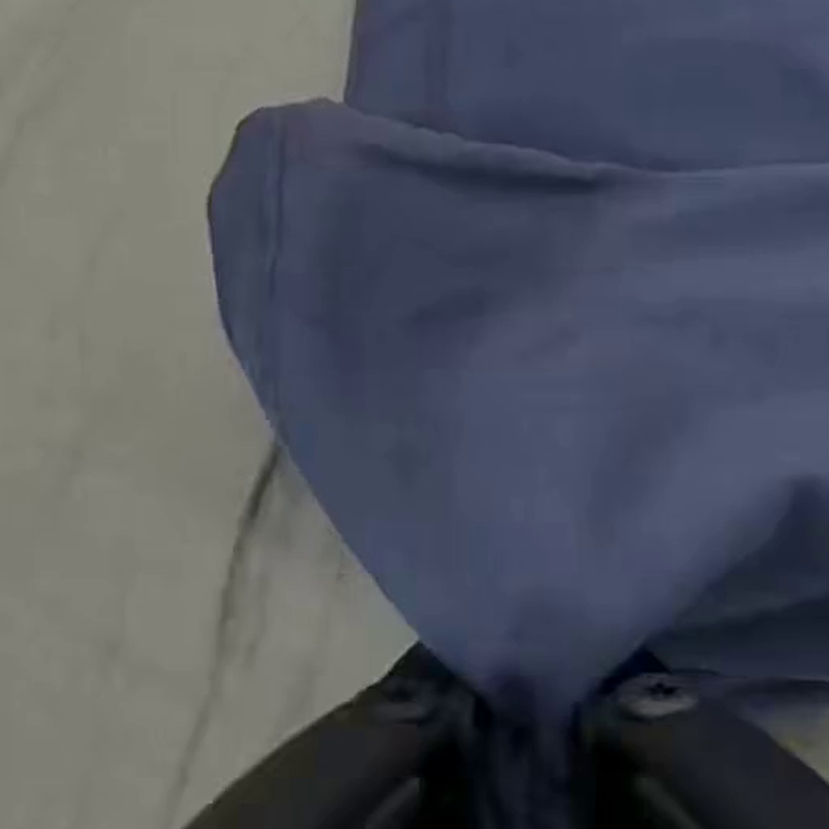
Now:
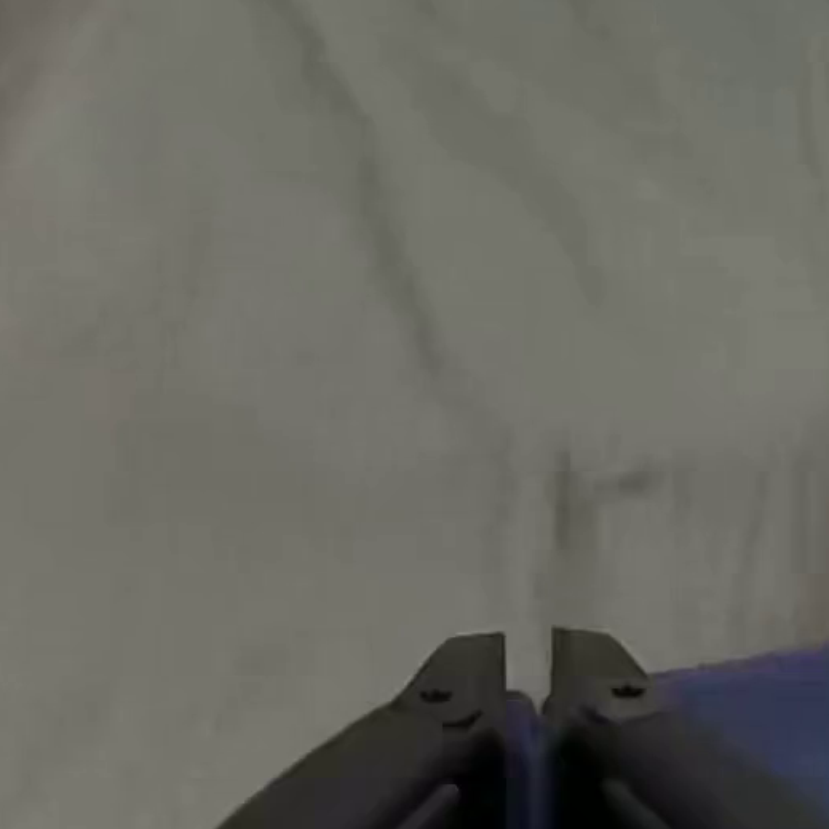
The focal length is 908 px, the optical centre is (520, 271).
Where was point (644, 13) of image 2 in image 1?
out of view
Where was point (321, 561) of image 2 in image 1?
out of view
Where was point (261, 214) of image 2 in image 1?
out of view
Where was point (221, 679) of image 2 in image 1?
out of view
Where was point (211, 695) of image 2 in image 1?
out of view
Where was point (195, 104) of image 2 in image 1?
out of view
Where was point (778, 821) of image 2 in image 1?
on the gripper
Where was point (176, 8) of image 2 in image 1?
out of view
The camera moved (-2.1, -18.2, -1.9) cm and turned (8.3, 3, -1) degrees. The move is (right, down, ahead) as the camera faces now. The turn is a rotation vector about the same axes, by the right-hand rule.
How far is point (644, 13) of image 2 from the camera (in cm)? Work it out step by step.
Same point in image 1: out of view, so can't triangulate
Depth by eye ≈ 41.3 cm
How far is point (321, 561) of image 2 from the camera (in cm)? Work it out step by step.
Same point in image 1: out of view, so can't triangulate
Depth by eye ≈ 26.3 cm
